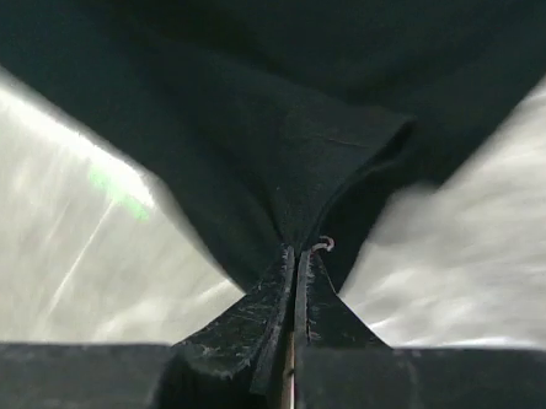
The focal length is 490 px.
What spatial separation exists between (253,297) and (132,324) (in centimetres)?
22.9

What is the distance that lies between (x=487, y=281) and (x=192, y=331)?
0.598ft

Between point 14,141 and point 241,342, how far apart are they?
0.282 m

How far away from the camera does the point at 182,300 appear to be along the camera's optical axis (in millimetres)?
305

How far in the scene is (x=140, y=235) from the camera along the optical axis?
305mm

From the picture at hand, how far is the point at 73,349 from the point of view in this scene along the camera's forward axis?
3.6 cm

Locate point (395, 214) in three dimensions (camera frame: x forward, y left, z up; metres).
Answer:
(0.281, -0.072, -0.006)

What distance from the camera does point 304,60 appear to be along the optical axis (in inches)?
10.55

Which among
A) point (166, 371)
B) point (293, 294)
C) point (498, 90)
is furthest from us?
point (498, 90)

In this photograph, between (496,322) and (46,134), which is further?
(46,134)

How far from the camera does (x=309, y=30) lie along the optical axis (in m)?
0.270

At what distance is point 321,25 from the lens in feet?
0.883

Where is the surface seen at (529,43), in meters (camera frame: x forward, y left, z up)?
(0.260, -0.145, 0.091)

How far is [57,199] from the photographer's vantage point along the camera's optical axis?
310 millimetres

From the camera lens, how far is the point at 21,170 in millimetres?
311

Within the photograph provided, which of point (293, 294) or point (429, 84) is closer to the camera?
point (293, 294)

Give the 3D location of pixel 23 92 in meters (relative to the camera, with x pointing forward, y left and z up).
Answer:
(0.306, 0.151, 0.068)

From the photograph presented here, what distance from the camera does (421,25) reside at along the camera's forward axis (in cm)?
26.3

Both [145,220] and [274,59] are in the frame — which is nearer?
[274,59]

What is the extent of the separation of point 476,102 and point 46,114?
0.257 m

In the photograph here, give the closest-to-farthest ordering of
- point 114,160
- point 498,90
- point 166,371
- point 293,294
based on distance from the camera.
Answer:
1. point 166,371
2. point 293,294
3. point 498,90
4. point 114,160

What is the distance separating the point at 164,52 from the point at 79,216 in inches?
4.51

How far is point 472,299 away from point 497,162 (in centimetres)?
8.2
